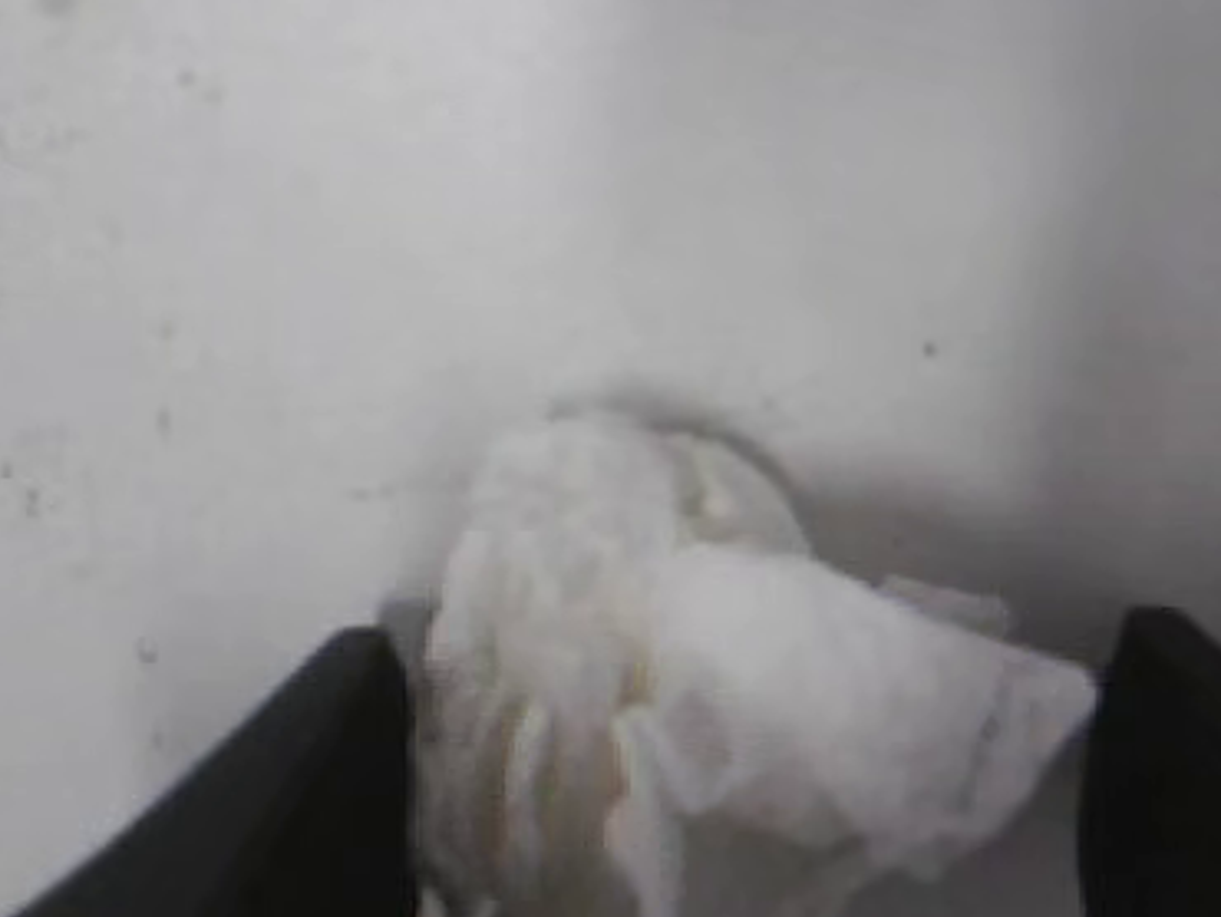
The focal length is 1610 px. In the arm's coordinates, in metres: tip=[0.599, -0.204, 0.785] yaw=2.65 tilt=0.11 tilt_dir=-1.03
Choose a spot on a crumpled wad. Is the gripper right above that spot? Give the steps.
Crumpled wad: pixel (684, 743)
Spot straight below the gripper: (757, 758)
Gap right in the image ≈ -0.003 m
Gap up in the image ≈ 0.008 m
Image right, in the arm's axes = (cos(yaw), sin(yaw)) = (cos(2.65), sin(2.65)) = (-0.882, 0.472)
Image up, in the arm's axes = (-sin(yaw), cos(yaw)) = (-0.472, -0.882)
Move = gap right * image right + gap up * image up = -0.003 * (-0.882, 0.472) + 0.008 * (-0.472, -0.882) = (-0.001, -0.008) m
Goal = tip + move = (0.599, -0.204) + (-0.001, -0.008) = (0.598, -0.212) m
Length of the move = sqrt((-0.001)^2 + (-0.008)^2) = 0.008 m
Lined up (within 0.02 m)? 0.008 < 0.02, so yes
